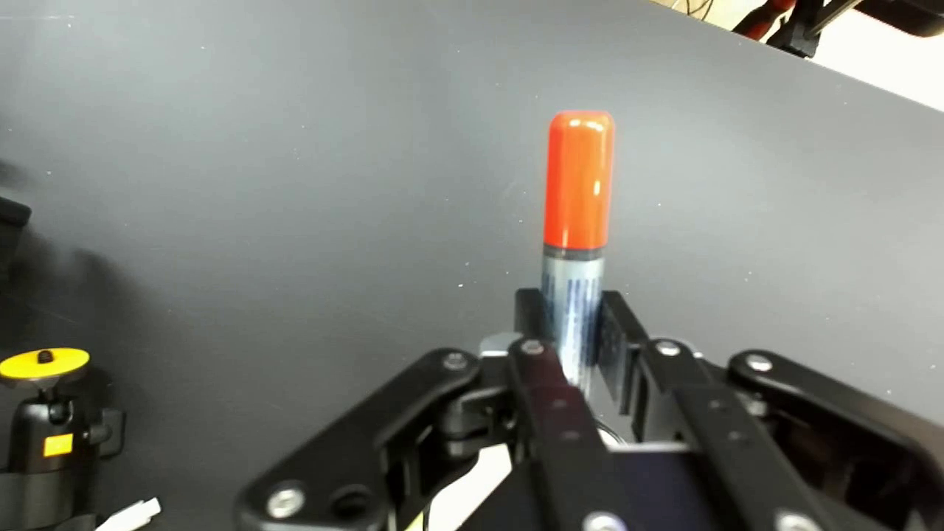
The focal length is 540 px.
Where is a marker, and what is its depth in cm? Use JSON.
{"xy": [581, 127], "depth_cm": 14.7}
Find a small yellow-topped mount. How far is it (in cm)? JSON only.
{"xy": [37, 367], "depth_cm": 25.0}
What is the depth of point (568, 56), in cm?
33.7
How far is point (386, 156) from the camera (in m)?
0.32
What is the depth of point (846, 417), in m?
0.10
